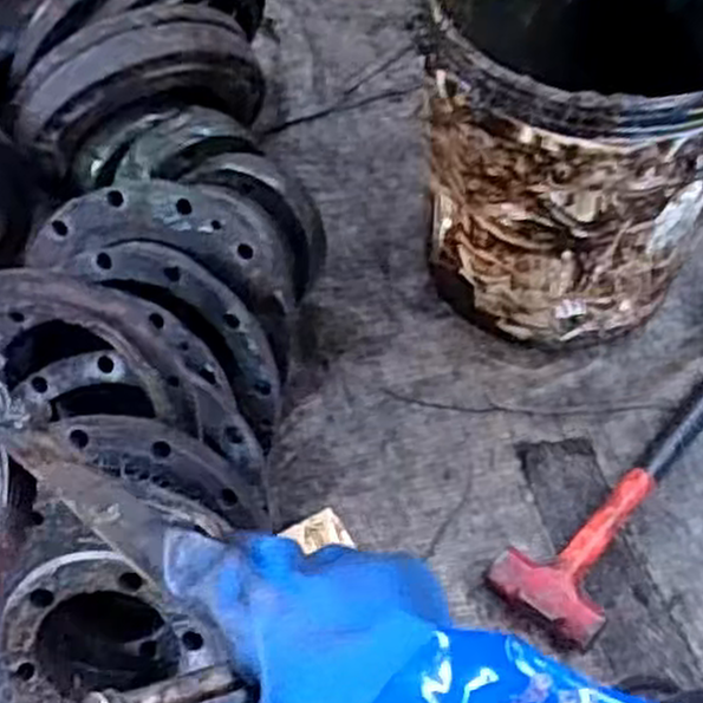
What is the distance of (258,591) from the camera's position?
332 mm

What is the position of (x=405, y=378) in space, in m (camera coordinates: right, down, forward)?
(0.051, 0.027, 0.890)

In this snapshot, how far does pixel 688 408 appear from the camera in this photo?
33.88 inches

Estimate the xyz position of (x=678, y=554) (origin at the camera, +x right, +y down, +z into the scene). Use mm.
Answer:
(282, 175, 798)

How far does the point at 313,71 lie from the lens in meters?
1.09

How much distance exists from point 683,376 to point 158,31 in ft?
1.82

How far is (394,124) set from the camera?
3.513ft

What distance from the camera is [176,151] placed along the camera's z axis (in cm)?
86.0

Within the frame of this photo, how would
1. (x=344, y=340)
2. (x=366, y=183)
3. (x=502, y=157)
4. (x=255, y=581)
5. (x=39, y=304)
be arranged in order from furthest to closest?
(x=366, y=183), (x=344, y=340), (x=502, y=157), (x=39, y=304), (x=255, y=581)

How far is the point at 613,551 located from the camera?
2.649ft

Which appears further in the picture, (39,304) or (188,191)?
(188,191)

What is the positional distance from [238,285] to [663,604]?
17.41 inches

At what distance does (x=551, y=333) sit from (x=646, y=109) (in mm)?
263

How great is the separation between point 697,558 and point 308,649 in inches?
22.54

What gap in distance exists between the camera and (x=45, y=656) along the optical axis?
0.66 metres

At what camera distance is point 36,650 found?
0.65 m

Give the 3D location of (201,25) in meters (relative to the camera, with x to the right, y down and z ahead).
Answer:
(-0.129, -0.278, 0.849)

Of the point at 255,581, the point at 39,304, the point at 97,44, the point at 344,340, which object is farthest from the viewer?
the point at 344,340

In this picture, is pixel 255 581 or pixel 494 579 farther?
pixel 494 579

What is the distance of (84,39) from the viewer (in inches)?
32.56

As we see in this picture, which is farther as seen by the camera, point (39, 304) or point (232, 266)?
point (232, 266)

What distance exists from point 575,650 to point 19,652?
0.43 metres

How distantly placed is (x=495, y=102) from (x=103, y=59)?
332mm
